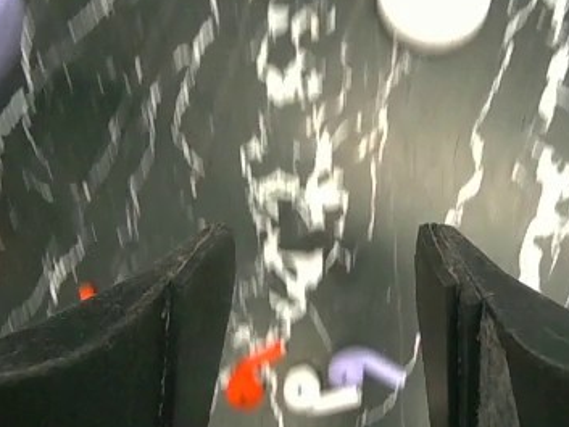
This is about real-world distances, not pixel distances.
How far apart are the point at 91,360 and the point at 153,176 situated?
0.22 metres

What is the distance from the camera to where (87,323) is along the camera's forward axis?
9.0 cm

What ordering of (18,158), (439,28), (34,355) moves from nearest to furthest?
1. (34,355)
2. (439,28)
3. (18,158)

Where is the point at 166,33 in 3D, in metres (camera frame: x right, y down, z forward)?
(-0.053, -0.082, 0.289)

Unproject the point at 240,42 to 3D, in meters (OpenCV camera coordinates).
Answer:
(-0.019, -0.077, 0.285)

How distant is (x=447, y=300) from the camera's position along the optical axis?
104mm

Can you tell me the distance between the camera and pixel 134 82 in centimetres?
29.1

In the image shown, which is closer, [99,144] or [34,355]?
[34,355]

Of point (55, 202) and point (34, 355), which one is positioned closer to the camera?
point (34, 355)

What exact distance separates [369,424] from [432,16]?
6.95 inches

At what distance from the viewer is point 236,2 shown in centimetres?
28.5

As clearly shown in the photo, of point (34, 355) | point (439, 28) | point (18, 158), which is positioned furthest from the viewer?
point (18, 158)

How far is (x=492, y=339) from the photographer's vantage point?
0.258 ft

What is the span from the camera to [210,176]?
0.941ft

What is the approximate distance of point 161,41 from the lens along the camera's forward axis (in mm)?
289

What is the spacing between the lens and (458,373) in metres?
0.10

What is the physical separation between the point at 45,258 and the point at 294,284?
0.364ft

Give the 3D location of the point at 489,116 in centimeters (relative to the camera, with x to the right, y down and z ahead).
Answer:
(9.1, -4.3, 27.1)

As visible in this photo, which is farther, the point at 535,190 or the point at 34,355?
the point at 535,190

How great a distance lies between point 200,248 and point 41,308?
198 millimetres

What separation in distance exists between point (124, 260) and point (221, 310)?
16.6 centimetres

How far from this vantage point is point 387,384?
277 millimetres

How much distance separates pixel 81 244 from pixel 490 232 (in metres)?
0.18
